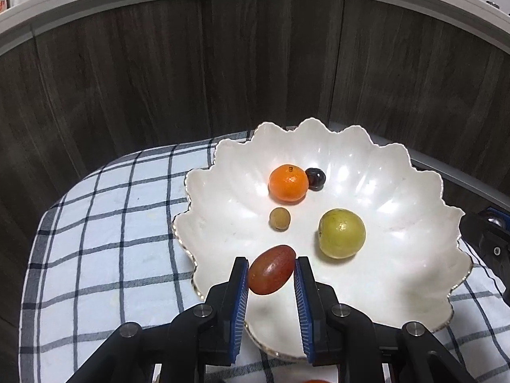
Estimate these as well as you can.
Q1. which of the mandarin at (288, 184) and the green-yellow round fruit at (341, 234) does the camera see from farther away
A1. mandarin

Q2. What's the grasp width for the green-yellow round fruit at (341, 234), in centimetres? Just the number.
A2. 4.6

